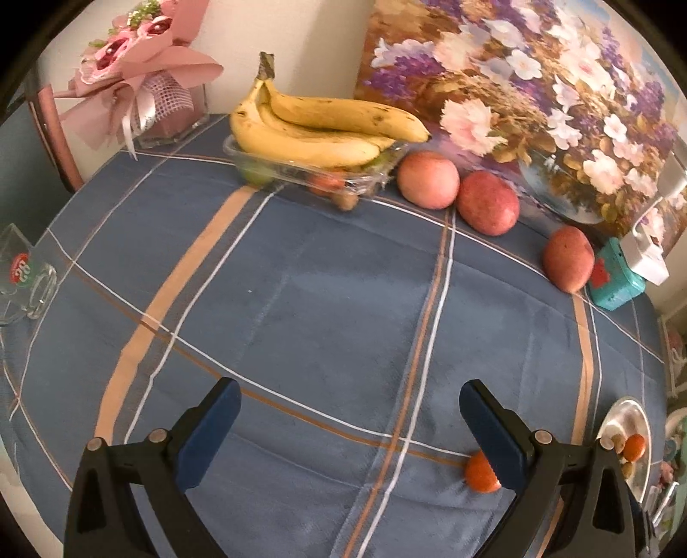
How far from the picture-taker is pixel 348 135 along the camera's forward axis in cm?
22.8

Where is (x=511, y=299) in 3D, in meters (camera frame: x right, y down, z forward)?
(0.165, -0.002, 0.229)

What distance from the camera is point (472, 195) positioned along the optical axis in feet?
0.808

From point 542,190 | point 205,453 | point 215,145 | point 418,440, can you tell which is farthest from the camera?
point 215,145

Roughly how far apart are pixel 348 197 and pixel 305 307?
0.118 metres

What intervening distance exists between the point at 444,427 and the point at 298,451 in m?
0.107

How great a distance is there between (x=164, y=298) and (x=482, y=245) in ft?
1.060

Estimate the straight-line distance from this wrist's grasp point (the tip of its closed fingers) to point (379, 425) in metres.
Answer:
0.069

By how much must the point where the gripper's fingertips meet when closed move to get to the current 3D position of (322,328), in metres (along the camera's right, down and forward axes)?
(-0.019, -0.014, 0.068)

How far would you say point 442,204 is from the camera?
0.262 meters

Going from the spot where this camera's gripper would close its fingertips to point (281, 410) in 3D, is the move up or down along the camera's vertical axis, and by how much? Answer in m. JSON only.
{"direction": "down", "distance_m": 0.041}

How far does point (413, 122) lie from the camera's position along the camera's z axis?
0.202 metres

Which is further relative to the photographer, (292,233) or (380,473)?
(292,233)

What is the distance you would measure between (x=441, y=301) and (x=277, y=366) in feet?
0.478

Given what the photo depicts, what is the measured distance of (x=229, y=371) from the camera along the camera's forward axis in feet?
0.572

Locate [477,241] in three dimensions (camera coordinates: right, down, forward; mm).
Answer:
(143, -67, 262)

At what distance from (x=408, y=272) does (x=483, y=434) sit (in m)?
0.168

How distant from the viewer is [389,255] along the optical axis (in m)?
0.237

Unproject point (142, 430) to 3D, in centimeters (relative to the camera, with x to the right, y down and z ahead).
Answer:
(-15.9, 10.0, 14.0)

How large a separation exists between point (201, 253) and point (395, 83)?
0.934 feet

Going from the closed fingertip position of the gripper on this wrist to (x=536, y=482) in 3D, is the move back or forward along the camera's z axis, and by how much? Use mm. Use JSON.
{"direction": "back", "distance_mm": 88}

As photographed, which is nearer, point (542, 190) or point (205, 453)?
point (205, 453)

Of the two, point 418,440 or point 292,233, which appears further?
point 292,233

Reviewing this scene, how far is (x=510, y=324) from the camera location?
216mm

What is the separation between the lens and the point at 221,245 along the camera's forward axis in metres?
0.225

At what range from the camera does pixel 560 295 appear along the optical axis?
9.59 inches

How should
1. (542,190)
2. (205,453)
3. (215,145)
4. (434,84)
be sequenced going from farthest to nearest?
(215,145), (542,190), (434,84), (205,453)
